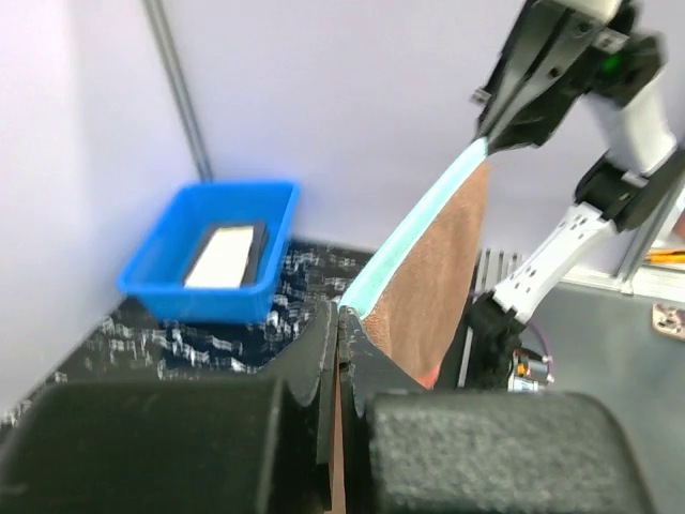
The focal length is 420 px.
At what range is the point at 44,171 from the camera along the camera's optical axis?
28.36 inches

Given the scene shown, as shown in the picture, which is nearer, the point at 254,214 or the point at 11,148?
the point at 11,148

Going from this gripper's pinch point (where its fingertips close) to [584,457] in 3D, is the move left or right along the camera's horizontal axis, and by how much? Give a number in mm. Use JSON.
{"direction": "right", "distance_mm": 20}

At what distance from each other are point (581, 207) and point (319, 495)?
672 mm

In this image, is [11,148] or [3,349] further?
[3,349]

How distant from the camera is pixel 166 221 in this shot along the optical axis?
3.195ft

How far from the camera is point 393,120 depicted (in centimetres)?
87.3

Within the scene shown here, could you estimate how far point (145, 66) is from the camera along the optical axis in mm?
882

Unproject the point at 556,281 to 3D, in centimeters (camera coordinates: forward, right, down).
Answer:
(64.6, 33.0, 3.1)

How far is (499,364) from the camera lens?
701 mm

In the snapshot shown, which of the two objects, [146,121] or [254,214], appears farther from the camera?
[254,214]

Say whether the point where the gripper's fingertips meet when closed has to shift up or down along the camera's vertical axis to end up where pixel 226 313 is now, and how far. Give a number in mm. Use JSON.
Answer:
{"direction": "down", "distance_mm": 85}

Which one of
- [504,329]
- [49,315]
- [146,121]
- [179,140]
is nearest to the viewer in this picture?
[504,329]

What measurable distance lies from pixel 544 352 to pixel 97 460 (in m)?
0.848

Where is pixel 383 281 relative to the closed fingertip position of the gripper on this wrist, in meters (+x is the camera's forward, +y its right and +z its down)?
(0.007, 0.017, -0.012)

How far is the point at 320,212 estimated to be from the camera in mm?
1087

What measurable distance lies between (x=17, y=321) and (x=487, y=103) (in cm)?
82.4

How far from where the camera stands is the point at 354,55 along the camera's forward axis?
81.2 cm

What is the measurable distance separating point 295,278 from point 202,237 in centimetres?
29.9

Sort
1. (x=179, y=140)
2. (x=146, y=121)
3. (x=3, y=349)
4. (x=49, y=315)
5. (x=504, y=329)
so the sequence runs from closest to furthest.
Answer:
(x=504, y=329)
(x=3, y=349)
(x=49, y=315)
(x=146, y=121)
(x=179, y=140)

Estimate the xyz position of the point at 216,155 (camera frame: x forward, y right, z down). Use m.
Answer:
(1.077, -0.330, -0.272)

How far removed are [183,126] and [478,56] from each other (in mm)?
699

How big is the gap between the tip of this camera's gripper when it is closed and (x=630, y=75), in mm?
429

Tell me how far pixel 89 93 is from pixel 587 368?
3.422ft

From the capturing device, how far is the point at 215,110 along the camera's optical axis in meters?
0.989

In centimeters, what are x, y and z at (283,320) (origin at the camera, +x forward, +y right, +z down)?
(86.1, -12.6, 12.3)

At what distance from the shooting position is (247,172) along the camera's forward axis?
42.62 inches
